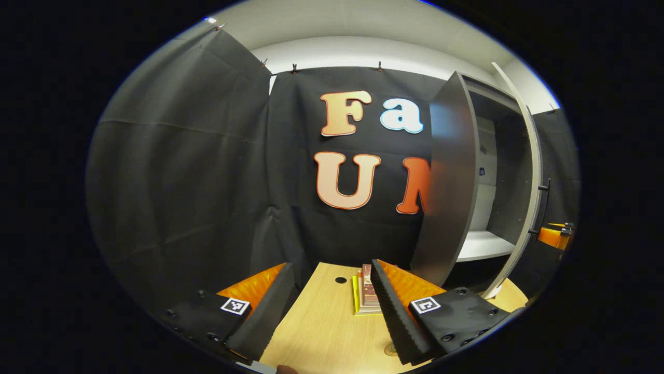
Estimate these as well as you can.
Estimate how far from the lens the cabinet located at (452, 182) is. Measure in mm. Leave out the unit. 405
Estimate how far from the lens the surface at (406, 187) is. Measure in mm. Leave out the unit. 734
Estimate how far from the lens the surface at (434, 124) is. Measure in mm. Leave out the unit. 529
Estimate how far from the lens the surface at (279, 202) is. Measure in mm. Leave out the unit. 829
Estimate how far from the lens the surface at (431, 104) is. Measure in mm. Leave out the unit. 524
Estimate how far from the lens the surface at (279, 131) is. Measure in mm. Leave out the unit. 813
